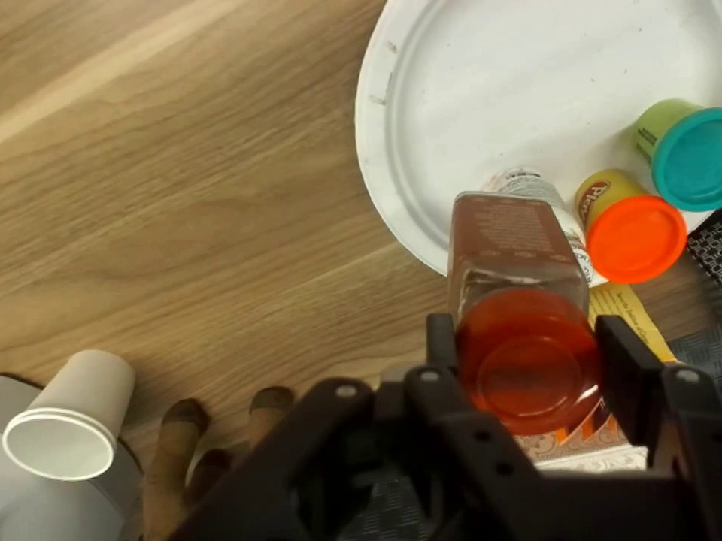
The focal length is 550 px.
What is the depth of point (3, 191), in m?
0.31
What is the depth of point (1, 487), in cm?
34.1
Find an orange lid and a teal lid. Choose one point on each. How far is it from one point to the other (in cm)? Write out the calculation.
Orange lid: pixel (638, 230), depth ≈ 28.9 cm
Teal lid: pixel (709, 155), depth ≈ 26.9 cm
Gap across the image ≈ 4.4 cm
Depth gap = 28.9 - 26.9 = 2.0 cm
Distance = √(gap across the image² + depth gap²) = √(4.4² + 2.0²) = 4.8 cm
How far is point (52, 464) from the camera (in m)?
0.35
